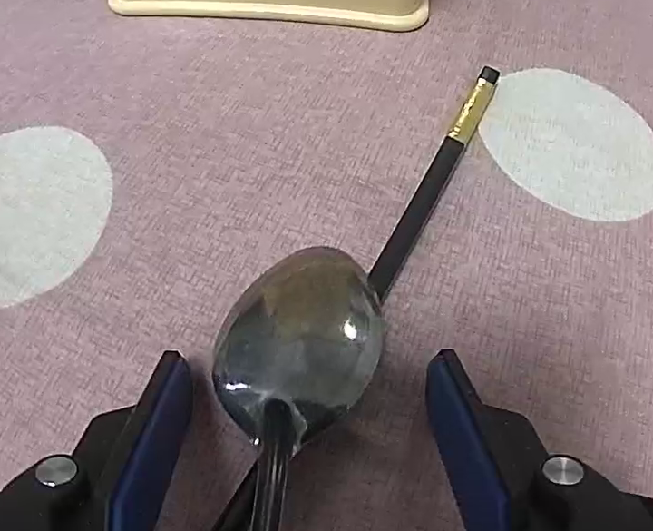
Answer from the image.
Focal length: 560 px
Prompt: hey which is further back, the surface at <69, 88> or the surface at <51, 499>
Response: surface at <69, 88>

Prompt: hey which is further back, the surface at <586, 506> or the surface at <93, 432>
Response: surface at <93, 432>

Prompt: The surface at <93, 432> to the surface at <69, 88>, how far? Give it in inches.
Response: 5.5

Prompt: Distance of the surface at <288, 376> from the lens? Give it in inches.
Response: 4.4

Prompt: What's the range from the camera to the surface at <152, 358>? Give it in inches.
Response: 5.1

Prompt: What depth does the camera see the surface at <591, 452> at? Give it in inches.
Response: 4.7

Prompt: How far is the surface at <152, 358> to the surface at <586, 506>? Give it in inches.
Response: 4.0

